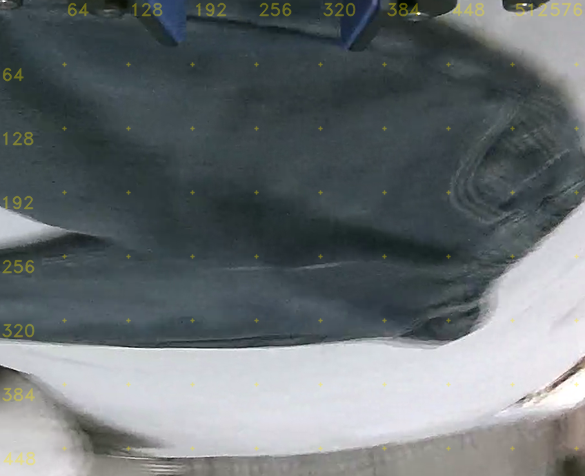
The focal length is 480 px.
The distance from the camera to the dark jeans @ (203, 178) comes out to 25.2 cm.
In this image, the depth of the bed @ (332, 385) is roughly 69.9 cm.
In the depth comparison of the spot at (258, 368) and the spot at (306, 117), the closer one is the spot at (306, 117).
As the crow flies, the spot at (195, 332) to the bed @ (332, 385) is 31.4 cm.
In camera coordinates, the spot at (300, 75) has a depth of 20.7 cm.
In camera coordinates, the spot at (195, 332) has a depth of 45.7 cm.
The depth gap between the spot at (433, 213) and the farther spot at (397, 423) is 80.2 cm.
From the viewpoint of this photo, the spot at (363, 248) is 30.8 cm away.
